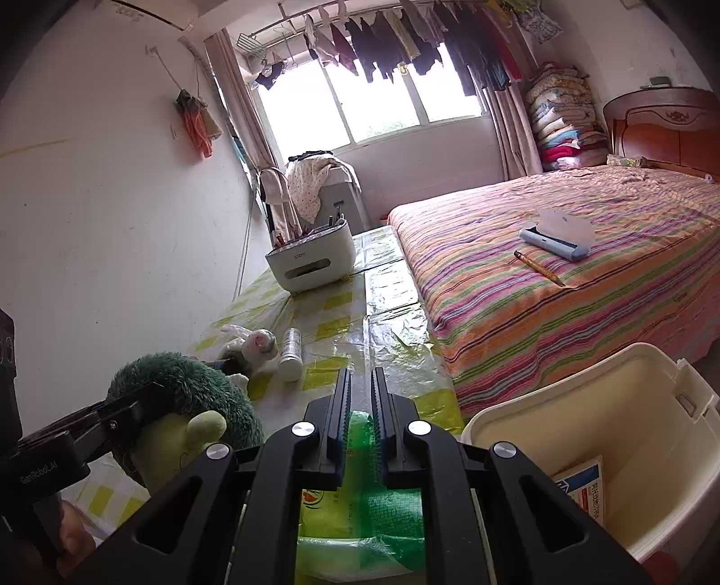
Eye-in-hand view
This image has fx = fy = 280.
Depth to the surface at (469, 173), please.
2.45 meters

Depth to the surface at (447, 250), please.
0.57 meters

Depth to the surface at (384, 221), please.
2.57 meters

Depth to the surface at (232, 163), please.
1.42 meters

